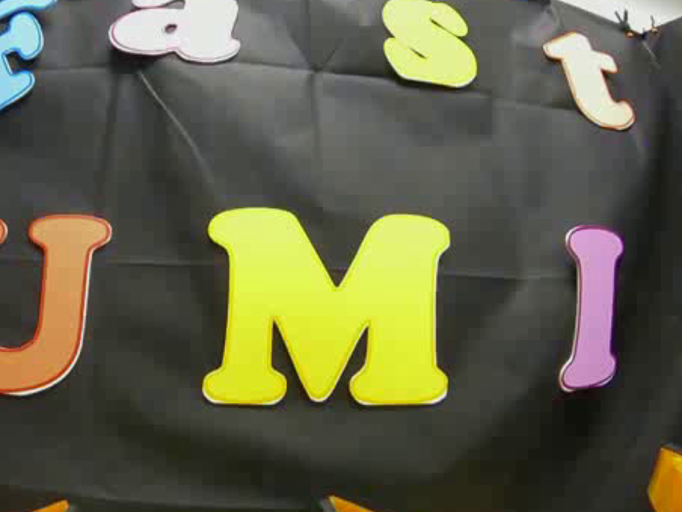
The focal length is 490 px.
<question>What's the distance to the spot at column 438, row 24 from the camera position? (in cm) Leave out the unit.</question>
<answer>83.7</answer>
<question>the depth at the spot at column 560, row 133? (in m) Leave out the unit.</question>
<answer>0.795</answer>
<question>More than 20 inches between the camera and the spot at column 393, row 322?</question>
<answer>yes</answer>
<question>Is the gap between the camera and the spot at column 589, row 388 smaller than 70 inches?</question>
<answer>yes</answer>
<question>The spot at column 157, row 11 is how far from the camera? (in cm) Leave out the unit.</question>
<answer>70.2</answer>
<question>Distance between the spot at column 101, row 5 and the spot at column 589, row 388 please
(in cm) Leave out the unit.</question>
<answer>112.6</answer>
